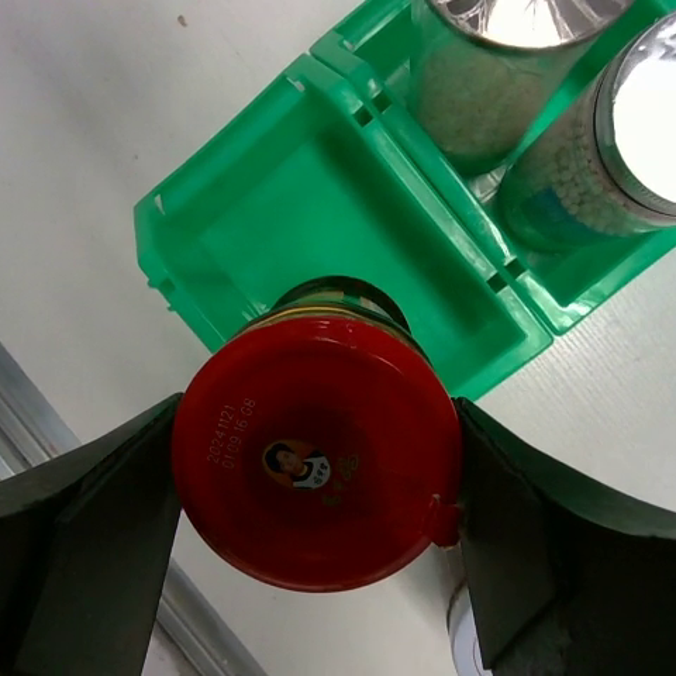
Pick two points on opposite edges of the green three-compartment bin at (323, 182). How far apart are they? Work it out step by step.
Physical size ≈ 17.9 cm
Edge pixels: (267, 86), (519, 365)
Size in pixels = √((519 - 267)² + (365 - 86)²) = 376 px
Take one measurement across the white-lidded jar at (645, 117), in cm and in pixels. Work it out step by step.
Physical size ≈ 5.5 cm
Edge pixels: (631, 45), (667, 226)
Size in pixels = √((667 - 631)² + (226 - 45)²) = 185 px
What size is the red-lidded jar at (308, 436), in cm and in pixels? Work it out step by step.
Physical size ≈ 6.1 cm
Edge pixels: (251, 323), (380, 579)
Size in pixels = √((380 - 251)² + (579 - 323)²) = 287 px
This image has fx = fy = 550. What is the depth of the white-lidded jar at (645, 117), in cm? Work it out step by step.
Distance = focal length × physical size / size in pixels = 550 × 5.5 / 185 = 16.4 cm
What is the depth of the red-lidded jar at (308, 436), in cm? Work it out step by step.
Distance = focal length × physical size / size in pixels = 550 × 6.1 / 287 = 11.7 cm
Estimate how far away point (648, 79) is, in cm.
15.2
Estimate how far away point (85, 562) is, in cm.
8.6
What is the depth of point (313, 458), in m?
0.115
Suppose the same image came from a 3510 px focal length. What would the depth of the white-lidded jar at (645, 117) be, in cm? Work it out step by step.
Distance = focal length × physical size / size in pixels = 3510 × 5.5 / 185 = 104.4 cm
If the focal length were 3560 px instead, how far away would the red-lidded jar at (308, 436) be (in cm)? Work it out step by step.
Distance = focal length × physical size / size in pixels = 3560 × 6.1 / 287 = 75.7 cm
